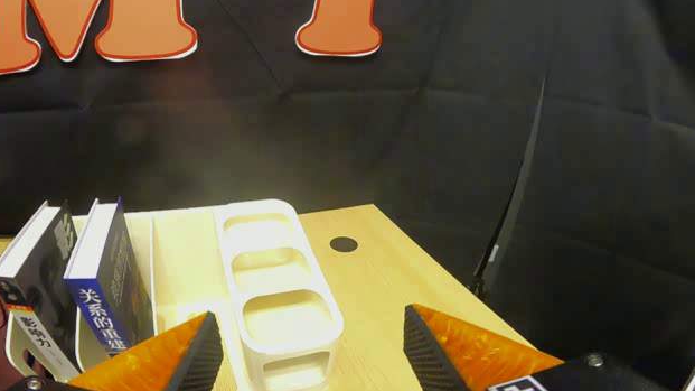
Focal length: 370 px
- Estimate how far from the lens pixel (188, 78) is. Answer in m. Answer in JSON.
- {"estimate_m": 0.528}
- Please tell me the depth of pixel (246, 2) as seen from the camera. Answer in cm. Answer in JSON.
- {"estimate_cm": 50.2}
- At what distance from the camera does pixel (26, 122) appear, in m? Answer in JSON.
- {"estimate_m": 0.409}
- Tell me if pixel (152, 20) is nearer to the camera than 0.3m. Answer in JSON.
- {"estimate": false}
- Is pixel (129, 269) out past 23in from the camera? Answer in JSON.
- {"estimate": false}
